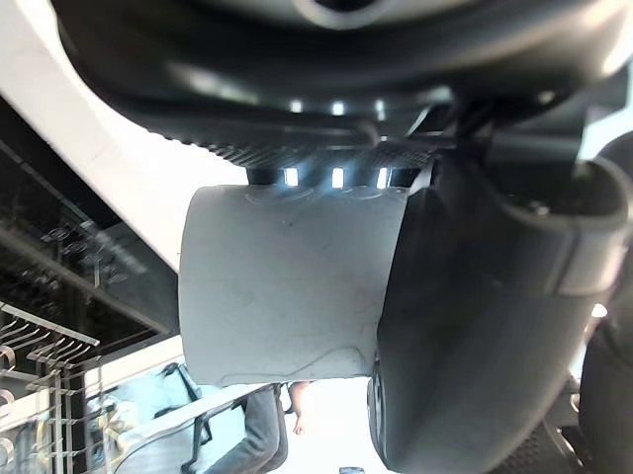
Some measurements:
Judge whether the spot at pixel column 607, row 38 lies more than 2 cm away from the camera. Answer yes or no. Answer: yes
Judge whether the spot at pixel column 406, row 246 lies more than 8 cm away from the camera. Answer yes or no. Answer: no
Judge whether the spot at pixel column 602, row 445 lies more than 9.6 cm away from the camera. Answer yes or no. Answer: yes
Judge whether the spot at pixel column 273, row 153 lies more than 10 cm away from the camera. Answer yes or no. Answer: no
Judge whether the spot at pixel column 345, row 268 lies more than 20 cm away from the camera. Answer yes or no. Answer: no
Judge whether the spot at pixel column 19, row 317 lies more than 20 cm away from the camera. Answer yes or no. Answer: yes
